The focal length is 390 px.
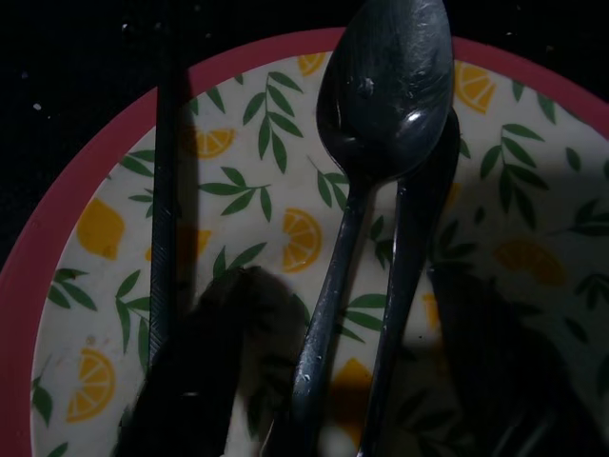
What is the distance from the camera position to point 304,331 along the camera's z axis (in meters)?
0.111

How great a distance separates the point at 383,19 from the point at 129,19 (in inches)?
4.36

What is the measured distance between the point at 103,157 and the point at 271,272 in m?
0.067

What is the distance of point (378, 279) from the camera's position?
116mm

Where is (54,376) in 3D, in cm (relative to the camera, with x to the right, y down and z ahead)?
(-6.7, 4.0, 10.1)

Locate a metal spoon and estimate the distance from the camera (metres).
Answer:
(381, 106), 0.120 metres

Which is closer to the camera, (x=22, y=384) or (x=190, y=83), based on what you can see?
(x=22, y=384)

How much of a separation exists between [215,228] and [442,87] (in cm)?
8.3

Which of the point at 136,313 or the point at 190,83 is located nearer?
the point at 136,313

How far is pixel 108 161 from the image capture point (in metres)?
0.124

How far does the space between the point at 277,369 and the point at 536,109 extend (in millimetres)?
118

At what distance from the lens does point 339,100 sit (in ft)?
0.399

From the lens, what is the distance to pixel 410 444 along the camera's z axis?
102 mm

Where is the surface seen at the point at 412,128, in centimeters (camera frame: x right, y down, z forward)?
(3.2, -3.0, 11.8)

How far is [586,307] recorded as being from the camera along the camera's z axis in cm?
11.1

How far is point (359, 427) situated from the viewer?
4.05 inches

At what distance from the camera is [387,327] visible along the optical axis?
0.356ft
